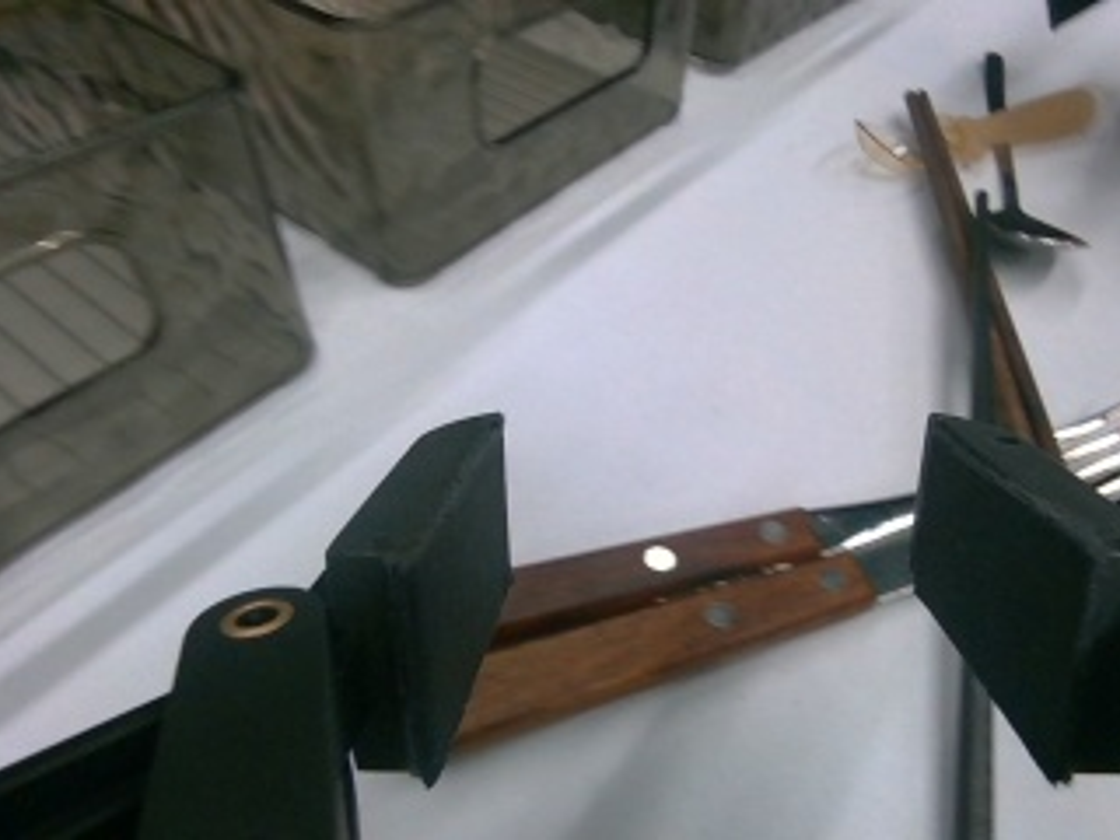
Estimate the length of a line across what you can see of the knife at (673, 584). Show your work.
Real span ≈ 2.8 cm
Endpoints: (658, 539), (699, 662)
Span in pixels = √((699 − 658)² + (662 − 539)²) = 130 px
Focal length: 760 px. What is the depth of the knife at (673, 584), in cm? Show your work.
Depth = focal length × real span ÷ span in pixels = 760 × 2.8 ÷ 130 = 16.4 cm
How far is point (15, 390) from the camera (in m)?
0.186
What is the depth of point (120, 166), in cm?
13.5
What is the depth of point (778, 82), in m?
0.334
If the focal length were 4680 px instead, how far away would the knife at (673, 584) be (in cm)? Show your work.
Depth = focal length × real span ÷ span in pixels = 4680 × 2.8 ÷ 130 = 100.8 cm
